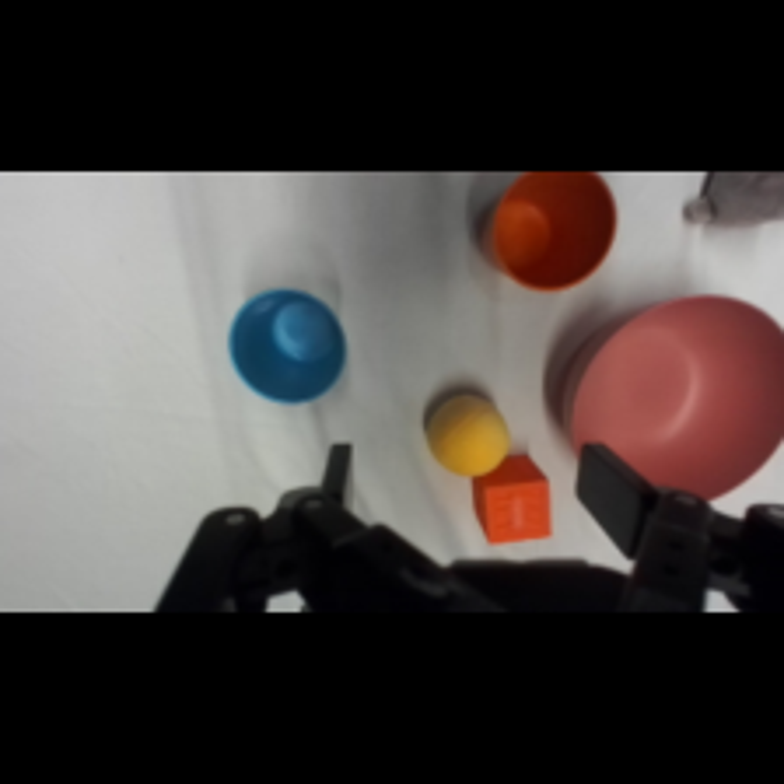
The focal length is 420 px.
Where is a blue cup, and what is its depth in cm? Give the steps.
Position in the image: (288, 348)
Edge pixels: (232, 348), (344, 348)
Size in pixels = 344 - 232 = 112 px
True size ≈ 9.0 cm
Depth = focal length × true size / size in pixels = 420 × 9.0 / 112 = 33.8 cm
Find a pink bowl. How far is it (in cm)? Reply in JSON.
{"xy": [691, 393], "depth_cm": 38.3}
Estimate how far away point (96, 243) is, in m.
0.337
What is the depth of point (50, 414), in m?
0.378
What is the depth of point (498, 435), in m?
0.335
